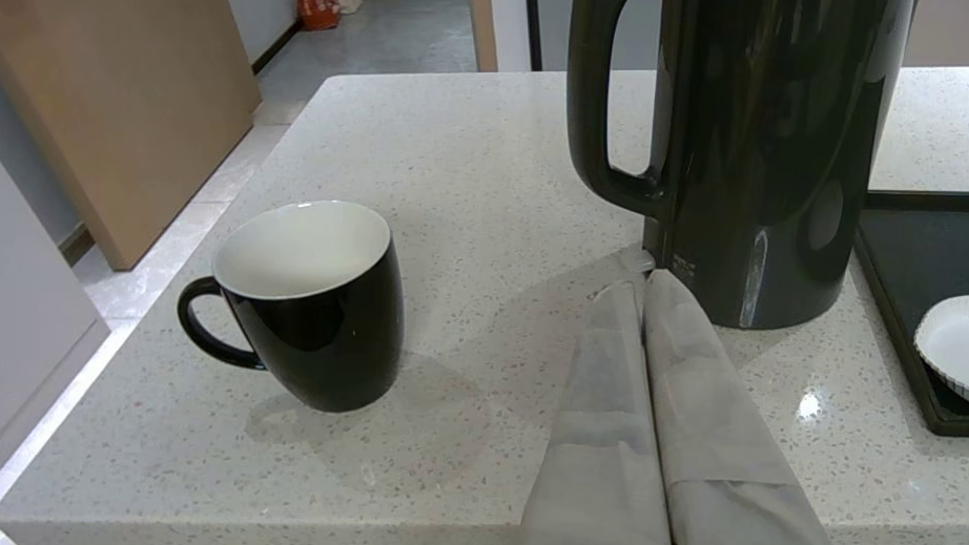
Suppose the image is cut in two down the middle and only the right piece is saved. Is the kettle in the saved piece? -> yes
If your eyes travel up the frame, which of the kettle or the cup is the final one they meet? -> the kettle
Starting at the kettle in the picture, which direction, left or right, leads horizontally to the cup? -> left
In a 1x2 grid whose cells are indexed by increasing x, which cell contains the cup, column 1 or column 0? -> column 0
